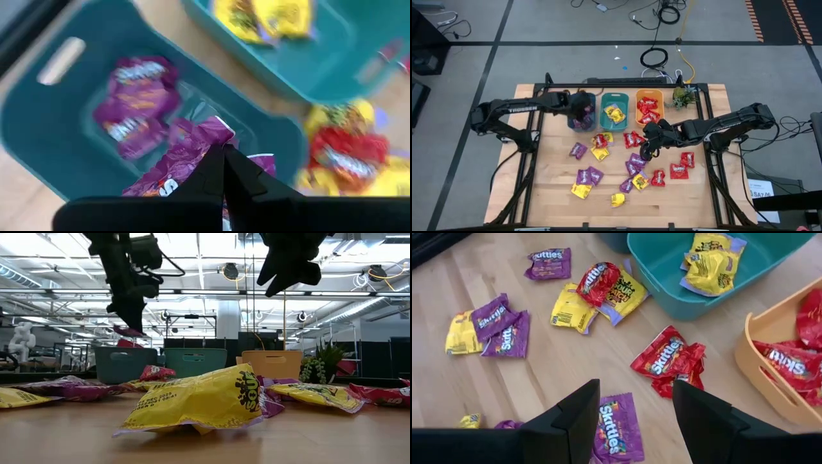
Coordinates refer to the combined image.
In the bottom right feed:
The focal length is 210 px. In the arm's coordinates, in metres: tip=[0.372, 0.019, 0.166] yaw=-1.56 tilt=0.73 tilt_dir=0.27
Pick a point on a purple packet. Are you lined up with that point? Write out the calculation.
Purple packet: at (617, 424)
Going straight down, the gripper lands at: (655, 408)
Offset right in the image ≈ -0.047 m
Offset up in the image ≈ -0.020 m
Image right, in the arm's axes = (cos(yaw), sin(yaw)) = (cos(-1.56), sin(-1.56)) = (0.011, -1.000)
Image up, in the arm's axes = (-sin(yaw), cos(yaw)) = (1.000, 0.011)
Move = offset right * image right + offset up * image up = -0.047 * (0.011, -1.000) + (-0.020) * (1.000, 0.011) = (-0.021, 0.047) m
Target = tip + move = (0.372, 0.019) + (-0.021, 0.047) = (0.351, 0.066) m
Distance to move = sqrt((-0.021)^2 + 0.047^2) = 0.051 m
Lined up (within 0.02 m)? 0.051 >= 0.02, so no
